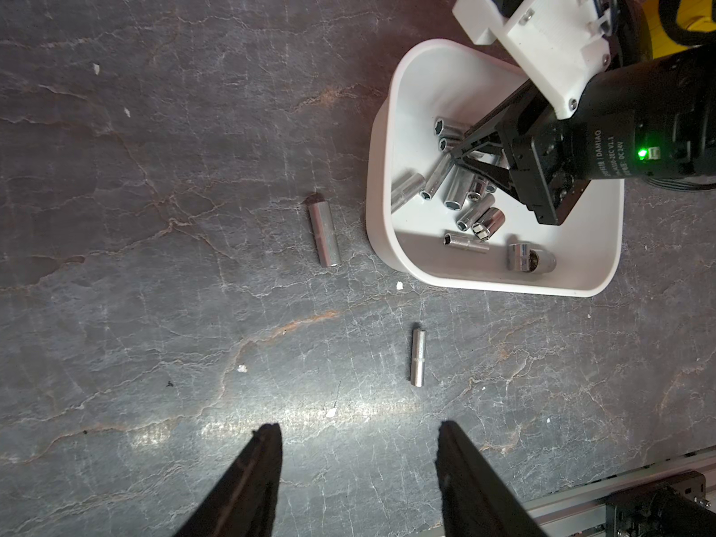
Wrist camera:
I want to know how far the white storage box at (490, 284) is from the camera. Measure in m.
0.222
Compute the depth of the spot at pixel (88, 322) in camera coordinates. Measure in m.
0.193
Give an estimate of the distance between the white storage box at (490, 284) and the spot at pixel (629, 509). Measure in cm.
38.2
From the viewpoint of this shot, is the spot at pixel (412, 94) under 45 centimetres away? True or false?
True
